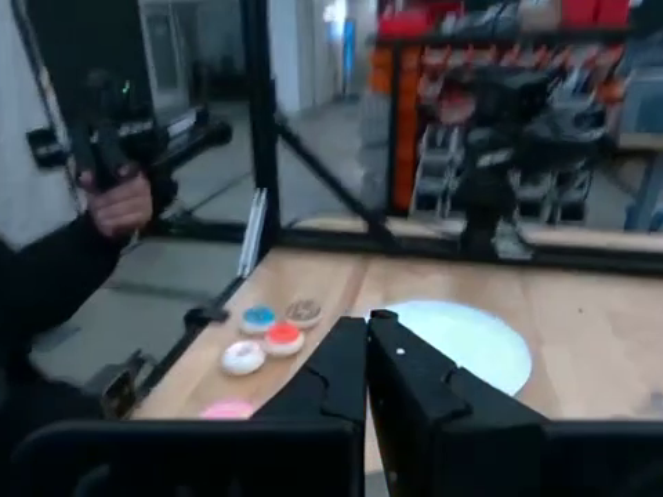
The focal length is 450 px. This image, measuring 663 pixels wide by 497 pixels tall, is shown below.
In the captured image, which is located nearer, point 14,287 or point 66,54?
point 14,287

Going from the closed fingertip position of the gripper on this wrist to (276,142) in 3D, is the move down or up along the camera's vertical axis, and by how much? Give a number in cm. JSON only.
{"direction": "up", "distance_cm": 19.0}

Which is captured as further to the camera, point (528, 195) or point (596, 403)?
point (528, 195)

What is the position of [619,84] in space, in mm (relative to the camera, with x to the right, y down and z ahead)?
(1209, -688, 1897)

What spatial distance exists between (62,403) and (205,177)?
2.901 m

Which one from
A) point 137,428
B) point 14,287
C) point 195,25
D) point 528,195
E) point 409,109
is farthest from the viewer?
point 195,25

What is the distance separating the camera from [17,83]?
2058 mm

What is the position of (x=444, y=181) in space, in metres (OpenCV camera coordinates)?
(0.571, -0.340, 2.292)

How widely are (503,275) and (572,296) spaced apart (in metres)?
0.098

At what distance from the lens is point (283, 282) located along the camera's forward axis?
2.237ft

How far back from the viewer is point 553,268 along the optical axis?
698 millimetres

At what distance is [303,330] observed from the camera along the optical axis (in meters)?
0.565

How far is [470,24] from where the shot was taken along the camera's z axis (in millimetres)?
1949

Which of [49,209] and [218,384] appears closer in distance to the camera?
[218,384]

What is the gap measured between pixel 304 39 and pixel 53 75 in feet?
9.250

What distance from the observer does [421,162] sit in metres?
2.310

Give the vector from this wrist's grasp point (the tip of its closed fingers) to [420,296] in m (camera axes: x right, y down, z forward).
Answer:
(0.117, 0.048, 0.525)

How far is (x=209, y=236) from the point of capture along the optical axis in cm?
83.9

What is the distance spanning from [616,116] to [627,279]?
1603 millimetres

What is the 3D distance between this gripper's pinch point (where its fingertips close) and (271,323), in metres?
0.462

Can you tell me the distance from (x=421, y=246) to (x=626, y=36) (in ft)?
5.612

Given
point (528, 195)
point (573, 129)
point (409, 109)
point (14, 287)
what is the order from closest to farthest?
point (573, 129), point (14, 287), point (528, 195), point (409, 109)

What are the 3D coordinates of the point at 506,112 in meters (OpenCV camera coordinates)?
(0.213, -0.166, 0.550)

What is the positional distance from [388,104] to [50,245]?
1.951m

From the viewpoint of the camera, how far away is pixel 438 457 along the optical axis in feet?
0.184

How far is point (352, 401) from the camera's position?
2.46 inches

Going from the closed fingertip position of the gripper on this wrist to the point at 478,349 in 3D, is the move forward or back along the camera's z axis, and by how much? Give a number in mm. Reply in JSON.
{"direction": "forward", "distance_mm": 399}
